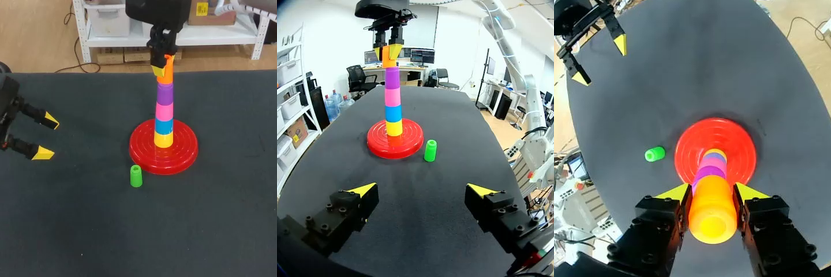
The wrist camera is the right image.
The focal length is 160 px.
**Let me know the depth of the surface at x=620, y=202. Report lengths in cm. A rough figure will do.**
I'd estimate 39 centimetres.

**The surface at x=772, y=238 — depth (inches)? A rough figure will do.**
2 inches or so.

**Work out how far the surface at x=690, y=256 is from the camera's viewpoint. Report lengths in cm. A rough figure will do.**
It's about 35 centimetres away.

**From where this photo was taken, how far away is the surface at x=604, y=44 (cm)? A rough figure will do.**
The depth is 39 centimetres.

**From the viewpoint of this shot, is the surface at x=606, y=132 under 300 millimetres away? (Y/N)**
N

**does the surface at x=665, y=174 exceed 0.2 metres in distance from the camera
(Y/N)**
Y

